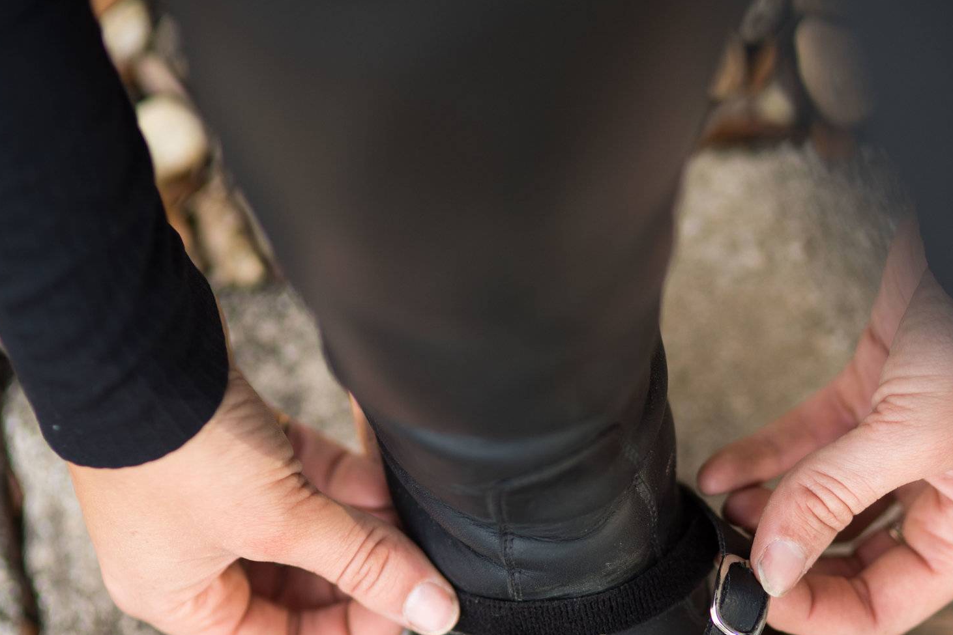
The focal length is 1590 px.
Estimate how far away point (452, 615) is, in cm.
46.8
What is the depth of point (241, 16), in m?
0.326
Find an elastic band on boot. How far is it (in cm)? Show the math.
Position in the image: (650, 604)
Opposite edges: (454, 627), (767, 598)
Size in the image = sqrt((767 - 454)^2 + (627 - 598)^2) = 314 px
Actual size: about 9.2 cm
Distance = focal length * actual size / size in the image = 1590 * 9.2 / 314 = 46.6 cm
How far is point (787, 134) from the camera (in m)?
0.694
